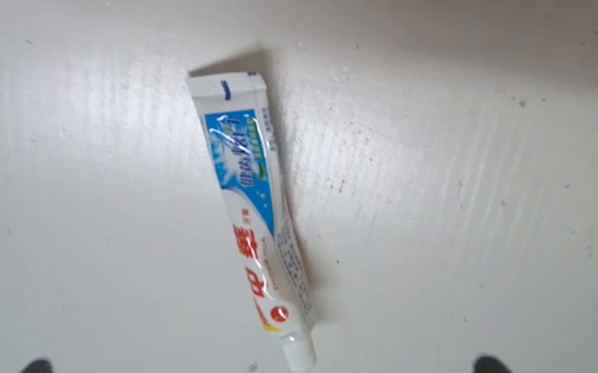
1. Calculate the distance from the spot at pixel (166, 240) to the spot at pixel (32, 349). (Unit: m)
0.088 m
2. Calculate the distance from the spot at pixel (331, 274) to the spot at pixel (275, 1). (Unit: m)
0.099 m
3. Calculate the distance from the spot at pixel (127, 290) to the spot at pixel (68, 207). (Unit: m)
0.041 m
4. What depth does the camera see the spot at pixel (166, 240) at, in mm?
199 mm
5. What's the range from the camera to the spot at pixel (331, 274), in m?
0.202 m
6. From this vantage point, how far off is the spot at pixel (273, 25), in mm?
160 mm
